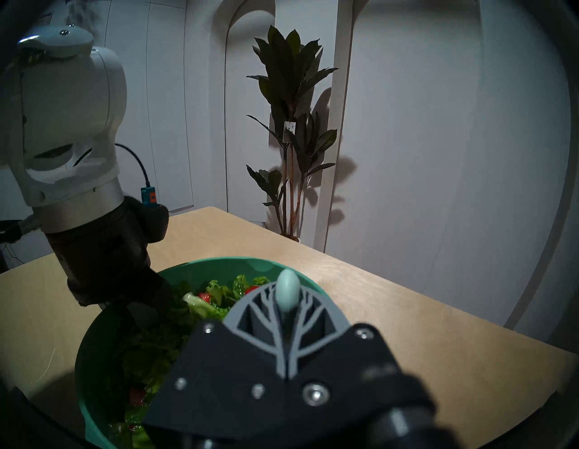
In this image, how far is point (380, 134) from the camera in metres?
1.329

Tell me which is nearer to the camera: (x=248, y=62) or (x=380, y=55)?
(x=380, y=55)

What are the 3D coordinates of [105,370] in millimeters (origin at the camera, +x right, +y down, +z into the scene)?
(-161, 130, 157)

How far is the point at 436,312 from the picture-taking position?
31.1 centimetres

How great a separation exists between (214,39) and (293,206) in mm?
1755

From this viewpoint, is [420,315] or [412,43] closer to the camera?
[420,315]

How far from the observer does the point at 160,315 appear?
20.9cm

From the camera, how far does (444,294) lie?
46.35 inches

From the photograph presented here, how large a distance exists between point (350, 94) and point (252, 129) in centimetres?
95.1

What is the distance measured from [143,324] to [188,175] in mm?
2619

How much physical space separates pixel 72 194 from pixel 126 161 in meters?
2.371

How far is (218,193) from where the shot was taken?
2408 millimetres

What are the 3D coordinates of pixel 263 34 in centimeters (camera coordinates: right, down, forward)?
(-18.9, -157.7, 160.6)

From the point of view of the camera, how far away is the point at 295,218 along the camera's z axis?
63.64 inches

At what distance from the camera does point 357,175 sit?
150.3cm

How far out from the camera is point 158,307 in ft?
0.569

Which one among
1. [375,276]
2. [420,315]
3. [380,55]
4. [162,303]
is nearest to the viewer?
[162,303]
